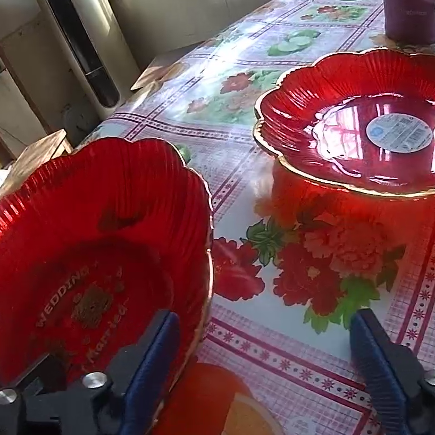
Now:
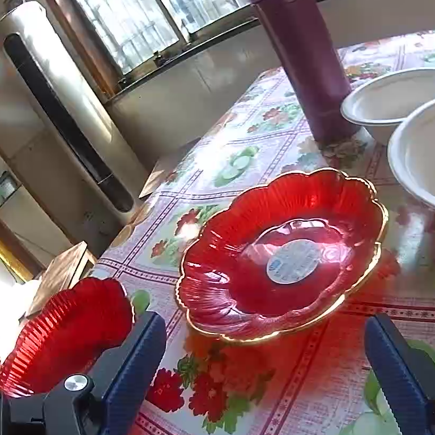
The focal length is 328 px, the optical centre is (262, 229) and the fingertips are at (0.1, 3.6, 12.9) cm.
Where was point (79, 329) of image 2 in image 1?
[74, 199]
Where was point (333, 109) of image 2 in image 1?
[420, 11]
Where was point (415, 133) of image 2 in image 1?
out of view
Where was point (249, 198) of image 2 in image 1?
[338, 62]
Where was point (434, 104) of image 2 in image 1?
out of view
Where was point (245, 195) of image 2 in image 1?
[333, 58]
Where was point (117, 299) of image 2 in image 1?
[140, 153]
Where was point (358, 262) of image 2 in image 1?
out of view
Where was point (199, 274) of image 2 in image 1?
[283, 122]
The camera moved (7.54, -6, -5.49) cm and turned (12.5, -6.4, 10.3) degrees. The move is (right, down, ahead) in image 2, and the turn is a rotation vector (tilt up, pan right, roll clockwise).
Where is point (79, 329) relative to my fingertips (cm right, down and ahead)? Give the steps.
Match in image 1: (74, 199)
Lens distortion: too large to triangulate
Depth by eye ≈ 25.9 cm
Right of the camera ≈ -17.0 cm
Down from the camera ≈ 9.3 cm
From the fingertips = (right, down, depth) - fingertips = (-17.0, 9.3, 25.9) - (0.1, 3.6, 12.9) = (-17.1, 5.7, 13.0) cm
Between the fingers? no
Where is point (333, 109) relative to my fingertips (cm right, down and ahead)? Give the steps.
Match in image 1: (420, 11)
Lens distortion: too large to triangulate
Depth by eye ≈ 31.7 cm
Right of the camera ≈ 7.3 cm
Down from the camera ≈ -12.4 cm
From the fingertips = (right, down, depth) - fingertips = (7.3, -12.4, 31.7) - (0.1, 3.6, 12.9) = (7.2, -16.0, 18.8) cm
Between the fingers? no
